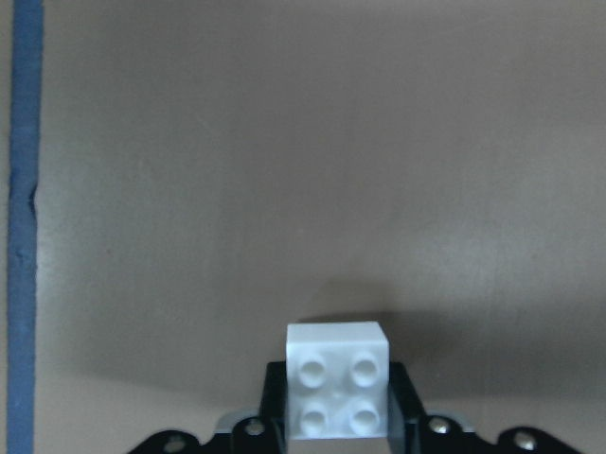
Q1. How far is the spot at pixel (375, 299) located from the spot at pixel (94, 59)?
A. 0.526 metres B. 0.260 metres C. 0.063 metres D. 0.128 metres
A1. D. 0.128 metres

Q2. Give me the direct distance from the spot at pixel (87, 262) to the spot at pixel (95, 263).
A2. 0.003 metres

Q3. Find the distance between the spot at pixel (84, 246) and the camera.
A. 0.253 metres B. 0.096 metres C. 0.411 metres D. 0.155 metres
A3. D. 0.155 metres

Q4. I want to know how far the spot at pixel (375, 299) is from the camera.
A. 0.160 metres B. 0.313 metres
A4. A. 0.160 metres

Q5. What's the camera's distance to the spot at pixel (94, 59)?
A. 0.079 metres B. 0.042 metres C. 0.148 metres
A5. C. 0.148 metres

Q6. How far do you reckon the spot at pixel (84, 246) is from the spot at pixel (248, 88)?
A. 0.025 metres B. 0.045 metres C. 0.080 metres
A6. C. 0.080 metres

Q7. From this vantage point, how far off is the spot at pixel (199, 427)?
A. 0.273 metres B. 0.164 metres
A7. B. 0.164 metres

